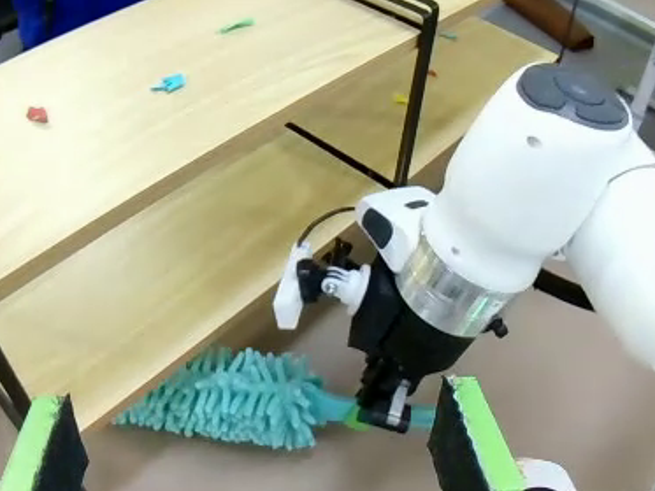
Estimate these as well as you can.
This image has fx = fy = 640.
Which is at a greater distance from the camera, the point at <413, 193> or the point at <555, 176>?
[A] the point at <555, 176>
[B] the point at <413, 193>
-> B
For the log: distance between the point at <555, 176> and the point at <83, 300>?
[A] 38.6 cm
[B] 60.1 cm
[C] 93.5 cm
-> A
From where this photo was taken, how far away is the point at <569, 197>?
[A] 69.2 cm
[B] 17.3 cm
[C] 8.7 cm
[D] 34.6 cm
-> D
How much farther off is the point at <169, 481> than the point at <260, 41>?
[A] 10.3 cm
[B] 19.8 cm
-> A
